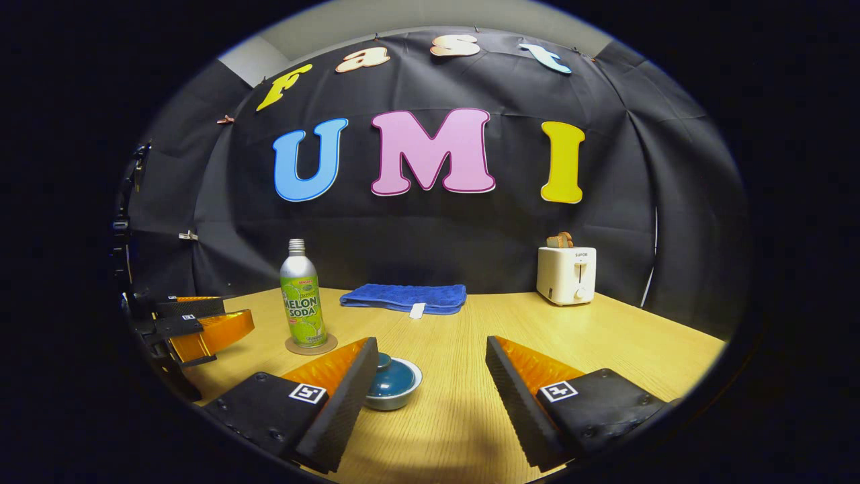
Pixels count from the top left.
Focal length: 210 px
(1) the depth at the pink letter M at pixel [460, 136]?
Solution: 57.7cm
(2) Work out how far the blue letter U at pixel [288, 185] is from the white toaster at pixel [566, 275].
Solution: 95.5cm
